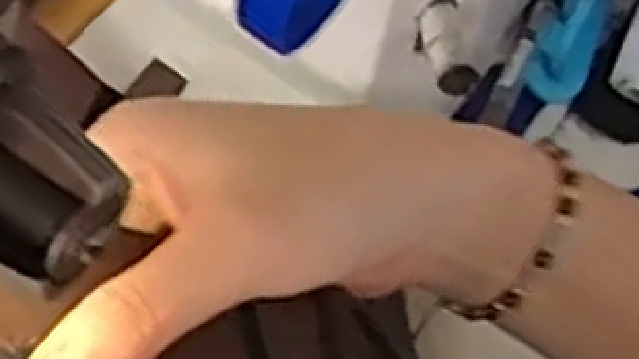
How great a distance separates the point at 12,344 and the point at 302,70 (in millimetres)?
248

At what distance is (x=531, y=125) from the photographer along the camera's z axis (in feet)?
1.760

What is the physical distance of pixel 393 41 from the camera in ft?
1.572

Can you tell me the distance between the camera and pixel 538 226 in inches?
13.31

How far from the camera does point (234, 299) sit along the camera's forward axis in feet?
0.945

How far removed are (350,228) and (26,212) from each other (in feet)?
0.504

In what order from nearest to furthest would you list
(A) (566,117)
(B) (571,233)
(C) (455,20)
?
(B) (571,233) < (C) (455,20) < (A) (566,117)

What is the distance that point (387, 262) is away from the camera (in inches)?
12.57

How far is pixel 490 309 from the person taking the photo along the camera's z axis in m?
0.359

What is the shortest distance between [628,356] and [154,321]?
0.166 metres

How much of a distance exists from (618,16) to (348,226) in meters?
0.278

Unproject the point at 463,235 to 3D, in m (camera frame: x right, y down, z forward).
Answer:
(0.036, 0.014, 0.329)

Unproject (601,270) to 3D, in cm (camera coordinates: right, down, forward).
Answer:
(7.7, 2.5, 35.7)

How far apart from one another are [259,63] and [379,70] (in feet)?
0.200

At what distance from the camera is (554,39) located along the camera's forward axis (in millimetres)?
539

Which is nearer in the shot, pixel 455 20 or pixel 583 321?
pixel 583 321

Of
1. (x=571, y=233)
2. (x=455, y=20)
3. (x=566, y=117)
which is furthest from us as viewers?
(x=566, y=117)

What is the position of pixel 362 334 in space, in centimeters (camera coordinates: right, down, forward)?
(1.1, 4.0, 34.0)

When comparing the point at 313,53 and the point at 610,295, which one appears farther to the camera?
the point at 313,53

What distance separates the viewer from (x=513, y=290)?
35.2cm

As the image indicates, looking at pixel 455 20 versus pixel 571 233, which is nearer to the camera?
pixel 571 233

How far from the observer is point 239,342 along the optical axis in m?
0.302

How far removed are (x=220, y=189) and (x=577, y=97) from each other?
0.279m
